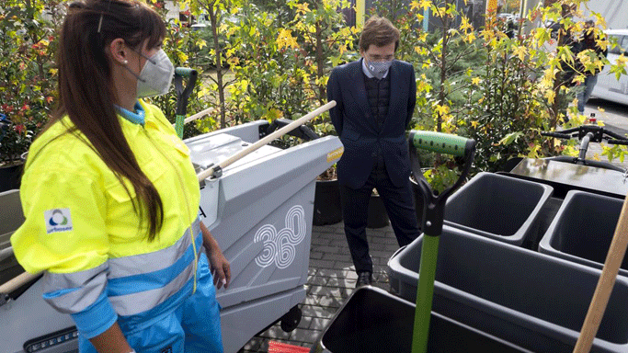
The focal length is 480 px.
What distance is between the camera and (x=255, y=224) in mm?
2089

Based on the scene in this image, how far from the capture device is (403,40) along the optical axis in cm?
439

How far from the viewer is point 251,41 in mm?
4315

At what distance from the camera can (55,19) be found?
4.90 metres

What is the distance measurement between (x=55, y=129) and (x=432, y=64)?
155 inches

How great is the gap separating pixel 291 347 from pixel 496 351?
3.76 ft

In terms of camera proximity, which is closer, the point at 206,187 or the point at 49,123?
the point at 49,123

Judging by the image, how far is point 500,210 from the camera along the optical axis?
2333 millimetres

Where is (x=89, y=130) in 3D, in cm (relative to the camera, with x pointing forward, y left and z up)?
(116, 55, 11)

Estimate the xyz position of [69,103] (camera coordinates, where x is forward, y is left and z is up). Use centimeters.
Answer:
(118, 61, 18)

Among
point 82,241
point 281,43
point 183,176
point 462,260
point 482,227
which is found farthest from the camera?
point 281,43

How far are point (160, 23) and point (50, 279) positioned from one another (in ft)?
2.34

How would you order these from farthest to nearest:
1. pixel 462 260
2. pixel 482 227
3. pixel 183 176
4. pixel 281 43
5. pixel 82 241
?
pixel 281 43 > pixel 482 227 > pixel 462 260 > pixel 183 176 > pixel 82 241

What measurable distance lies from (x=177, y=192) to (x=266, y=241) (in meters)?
0.90

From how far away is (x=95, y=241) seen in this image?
1125mm

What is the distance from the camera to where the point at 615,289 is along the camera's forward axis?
4.58 feet

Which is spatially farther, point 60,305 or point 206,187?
point 206,187

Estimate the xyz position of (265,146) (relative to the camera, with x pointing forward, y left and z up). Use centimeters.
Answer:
(241, 25, 15)

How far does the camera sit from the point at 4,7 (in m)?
4.92

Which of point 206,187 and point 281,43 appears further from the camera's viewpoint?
point 281,43

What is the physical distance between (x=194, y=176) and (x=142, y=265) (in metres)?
0.34

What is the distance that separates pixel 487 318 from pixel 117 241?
99 centimetres

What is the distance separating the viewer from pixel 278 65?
4.48 metres
